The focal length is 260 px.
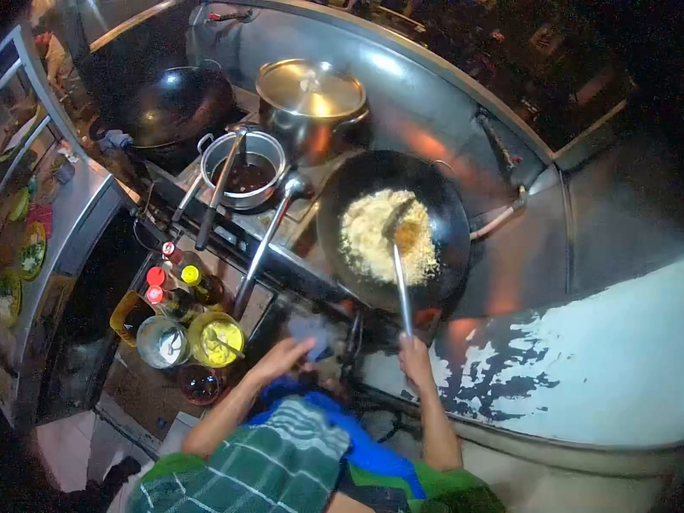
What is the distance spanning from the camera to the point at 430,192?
80.5cm

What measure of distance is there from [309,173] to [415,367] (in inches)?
23.70

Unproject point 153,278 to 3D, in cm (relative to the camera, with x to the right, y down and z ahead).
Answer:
(-44.9, 5.0, 50.7)

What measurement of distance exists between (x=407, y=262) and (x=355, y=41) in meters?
0.752

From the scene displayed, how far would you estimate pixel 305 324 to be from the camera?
0.506 metres

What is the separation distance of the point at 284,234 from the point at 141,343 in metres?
0.469

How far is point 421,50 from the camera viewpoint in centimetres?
60.6

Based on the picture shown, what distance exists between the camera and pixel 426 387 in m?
0.462

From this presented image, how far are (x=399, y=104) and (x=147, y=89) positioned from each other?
3.027ft

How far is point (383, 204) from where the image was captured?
793 millimetres

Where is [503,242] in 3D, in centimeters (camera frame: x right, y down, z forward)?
(54.4, -4.9, 76.2)

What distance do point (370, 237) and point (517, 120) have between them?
0.636 metres

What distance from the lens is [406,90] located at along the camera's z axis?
0.701 m

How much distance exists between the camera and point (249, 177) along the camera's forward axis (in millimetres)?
689

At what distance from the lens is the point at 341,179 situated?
0.778 m

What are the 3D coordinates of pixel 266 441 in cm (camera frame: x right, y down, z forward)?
(-7.5, 18.3, 20.6)

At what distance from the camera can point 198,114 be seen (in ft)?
2.330
